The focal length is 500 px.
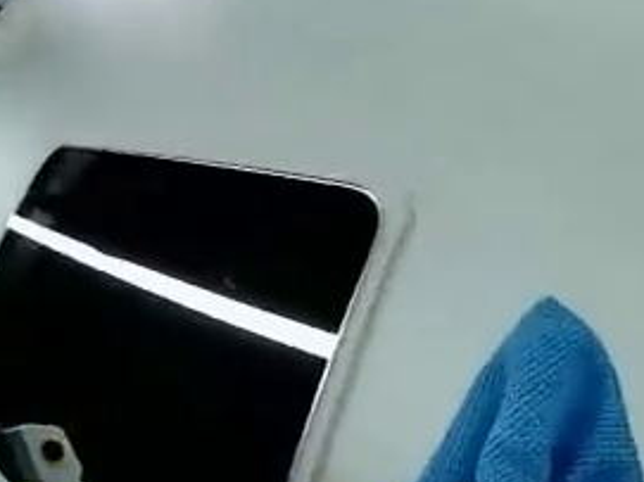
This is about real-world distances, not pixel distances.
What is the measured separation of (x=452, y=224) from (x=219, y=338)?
0.084 m

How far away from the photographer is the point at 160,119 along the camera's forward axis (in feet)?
0.773

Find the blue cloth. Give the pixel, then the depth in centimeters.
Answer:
(540, 433), 9.2 centimeters

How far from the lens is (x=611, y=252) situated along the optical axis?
0.435ft

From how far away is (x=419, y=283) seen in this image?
149 millimetres

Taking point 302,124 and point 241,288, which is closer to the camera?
point 241,288

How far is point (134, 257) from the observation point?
0.633ft

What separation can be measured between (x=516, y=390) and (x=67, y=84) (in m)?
0.339

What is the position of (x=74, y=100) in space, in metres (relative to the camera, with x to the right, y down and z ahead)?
(-0.165, -0.091, 0.288)

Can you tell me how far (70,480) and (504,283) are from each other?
0.567ft

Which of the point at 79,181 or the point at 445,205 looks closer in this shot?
the point at 445,205

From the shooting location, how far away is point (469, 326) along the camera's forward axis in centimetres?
13.7

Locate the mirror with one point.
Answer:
[160, 362]

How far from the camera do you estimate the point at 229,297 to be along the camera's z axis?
166 mm

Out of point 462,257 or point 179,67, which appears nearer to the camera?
point 462,257

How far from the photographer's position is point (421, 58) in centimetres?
19.6

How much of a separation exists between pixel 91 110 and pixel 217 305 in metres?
0.179

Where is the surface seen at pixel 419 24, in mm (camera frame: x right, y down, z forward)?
(38, -98, 208)

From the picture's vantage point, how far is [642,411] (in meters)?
0.108
